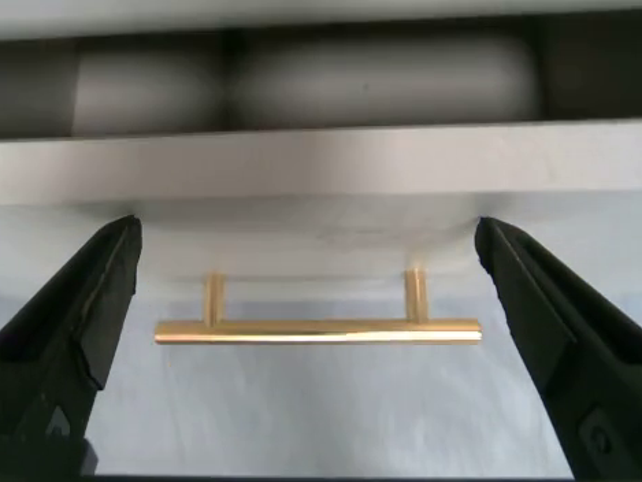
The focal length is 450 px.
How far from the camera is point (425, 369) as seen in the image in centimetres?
65.8

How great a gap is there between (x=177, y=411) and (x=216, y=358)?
9.6 cm

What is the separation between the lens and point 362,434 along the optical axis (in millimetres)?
636

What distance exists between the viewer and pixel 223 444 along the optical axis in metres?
0.631

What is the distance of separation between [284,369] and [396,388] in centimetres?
16.3

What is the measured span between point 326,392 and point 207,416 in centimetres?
17.7

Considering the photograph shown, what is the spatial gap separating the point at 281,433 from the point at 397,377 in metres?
0.185

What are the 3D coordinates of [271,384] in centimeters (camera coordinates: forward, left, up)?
(65.1, 7.3, -20.9)

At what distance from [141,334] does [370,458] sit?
378mm

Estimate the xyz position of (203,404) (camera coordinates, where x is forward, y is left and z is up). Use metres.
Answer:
(0.643, 0.173, -0.240)

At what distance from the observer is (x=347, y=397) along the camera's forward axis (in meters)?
0.647

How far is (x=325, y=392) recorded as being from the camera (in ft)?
2.129

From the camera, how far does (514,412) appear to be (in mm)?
646

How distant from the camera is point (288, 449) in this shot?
0.631 meters

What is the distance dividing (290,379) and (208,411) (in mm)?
129

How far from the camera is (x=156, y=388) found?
2.123 feet

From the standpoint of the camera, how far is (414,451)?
0.632 metres

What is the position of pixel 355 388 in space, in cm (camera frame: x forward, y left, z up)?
(65.0, -4.8, -21.2)
